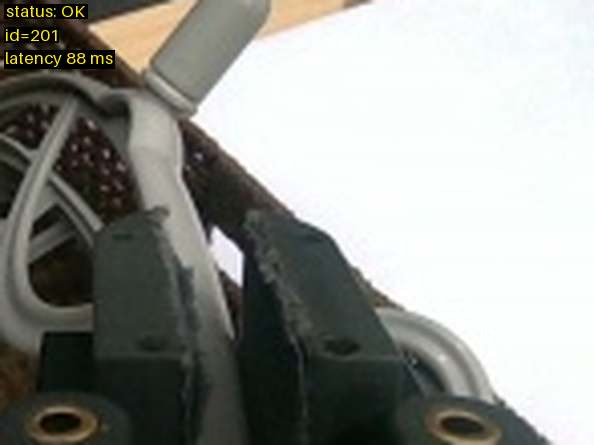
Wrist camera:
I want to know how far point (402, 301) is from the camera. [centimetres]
45.7 cm
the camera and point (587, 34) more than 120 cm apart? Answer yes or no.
No
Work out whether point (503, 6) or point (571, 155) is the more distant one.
Point (503, 6)
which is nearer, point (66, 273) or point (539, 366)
Point (66, 273)
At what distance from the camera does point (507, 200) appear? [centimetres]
53.3 cm
